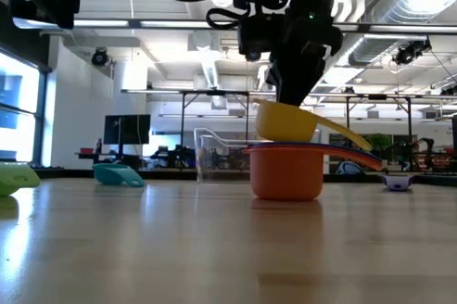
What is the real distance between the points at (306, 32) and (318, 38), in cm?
1.3
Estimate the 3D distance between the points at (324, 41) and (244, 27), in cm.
10.7
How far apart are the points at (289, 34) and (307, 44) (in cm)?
2.1
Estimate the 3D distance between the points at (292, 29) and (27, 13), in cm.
29.4
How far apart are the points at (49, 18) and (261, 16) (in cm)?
24.6
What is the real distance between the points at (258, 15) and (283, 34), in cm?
6.7
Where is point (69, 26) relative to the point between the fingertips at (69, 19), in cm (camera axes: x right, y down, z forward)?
-0.4, 0.4, 0.7
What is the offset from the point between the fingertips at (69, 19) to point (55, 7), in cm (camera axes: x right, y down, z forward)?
-1.7, -1.2, 0.6
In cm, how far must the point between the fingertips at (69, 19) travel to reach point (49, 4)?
2.6
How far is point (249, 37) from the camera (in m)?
0.371
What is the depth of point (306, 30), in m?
0.301
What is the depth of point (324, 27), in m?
0.301
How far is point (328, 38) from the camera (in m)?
0.300
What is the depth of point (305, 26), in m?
0.301
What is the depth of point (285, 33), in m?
0.304
